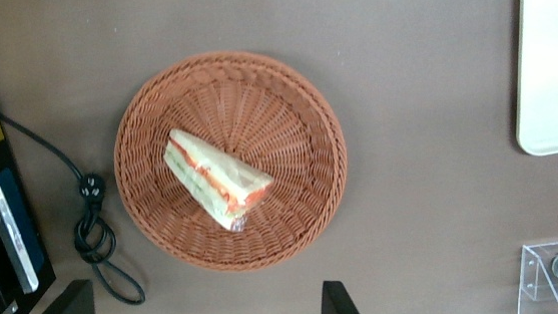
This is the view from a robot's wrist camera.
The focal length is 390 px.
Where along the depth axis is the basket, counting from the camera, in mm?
Roughly 465 mm.
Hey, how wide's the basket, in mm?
Roughly 296 mm.
